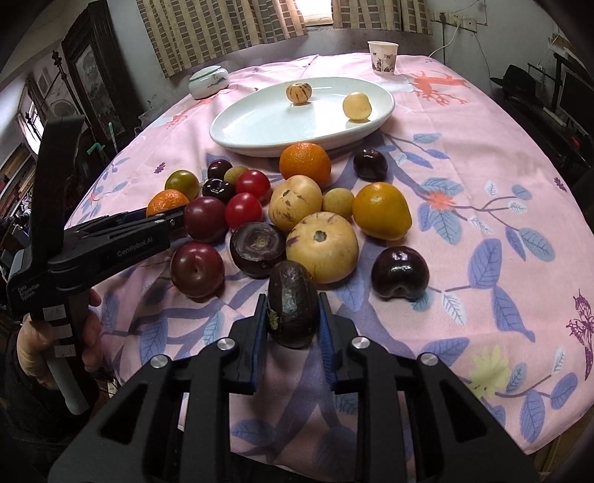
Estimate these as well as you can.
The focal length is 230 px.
How far is point (303, 142) from where the picture was taken?
A. 26 centimeters B. 19 centimeters
B.
what is distance of point (318, 432) to the camera
A. 8 centimeters B. 6 centimeters
A.
How far off is point (228, 235) from whoever took this picture?
A. 8 centimeters B. 12 centimeters C. 19 centimeters D. 29 centimeters
C.
